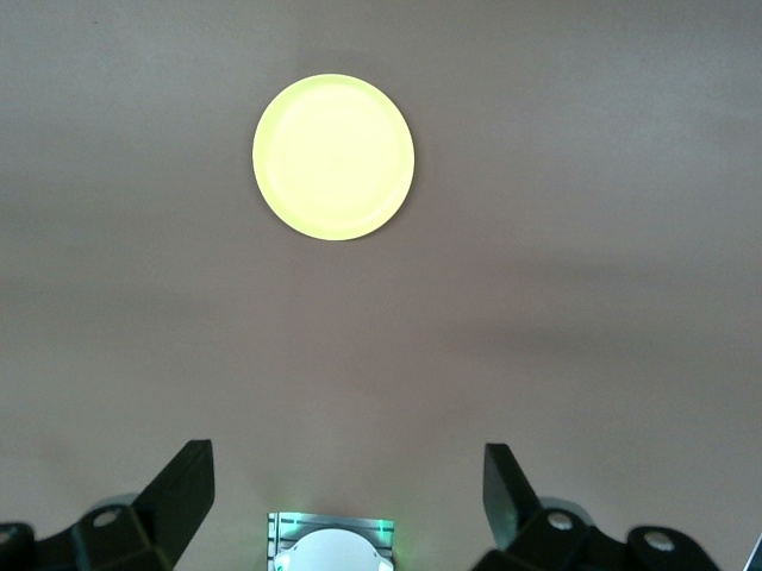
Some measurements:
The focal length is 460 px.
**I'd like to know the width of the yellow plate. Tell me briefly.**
About 186 millimetres across.

